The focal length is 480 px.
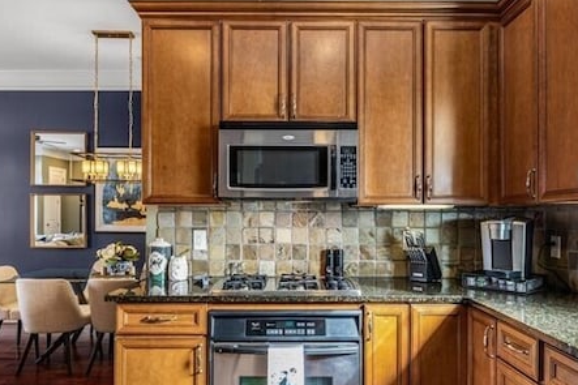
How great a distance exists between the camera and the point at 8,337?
498 centimetres

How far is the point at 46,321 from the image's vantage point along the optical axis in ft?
12.5

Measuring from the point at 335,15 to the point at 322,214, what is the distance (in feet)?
3.74

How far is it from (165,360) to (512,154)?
204cm

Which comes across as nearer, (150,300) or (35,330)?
(150,300)

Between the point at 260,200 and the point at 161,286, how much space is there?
2.41 feet

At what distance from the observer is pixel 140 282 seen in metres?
2.85

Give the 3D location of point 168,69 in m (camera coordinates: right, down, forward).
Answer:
(-0.66, -0.67, 2.70)

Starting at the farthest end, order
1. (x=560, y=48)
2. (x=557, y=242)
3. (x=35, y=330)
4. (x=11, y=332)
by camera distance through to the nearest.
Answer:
(x=11, y=332), (x=35, y=330), (x=557, y=242), (x=560, y=48)

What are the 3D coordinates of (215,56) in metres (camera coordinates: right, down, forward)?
(-0.40, -0.74, 2.70)

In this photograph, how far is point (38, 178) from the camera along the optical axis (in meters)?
5.64

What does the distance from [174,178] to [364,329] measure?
4.29ft

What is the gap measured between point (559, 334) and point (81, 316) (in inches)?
140

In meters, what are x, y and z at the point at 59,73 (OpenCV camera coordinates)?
(-2.64, -1.36, 5.65)

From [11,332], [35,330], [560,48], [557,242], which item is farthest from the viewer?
[11,332]

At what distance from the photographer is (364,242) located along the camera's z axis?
293 cm

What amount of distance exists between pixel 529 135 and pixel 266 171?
131 centimetres

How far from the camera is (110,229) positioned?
5633mm

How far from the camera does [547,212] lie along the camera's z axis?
9.00 feet

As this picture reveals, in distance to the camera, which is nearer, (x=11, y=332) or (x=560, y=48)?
(x=560, y=48)

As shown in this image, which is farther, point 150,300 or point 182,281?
point 182,281

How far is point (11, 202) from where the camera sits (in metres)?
5.64

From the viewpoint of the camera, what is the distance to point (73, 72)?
5632 mm
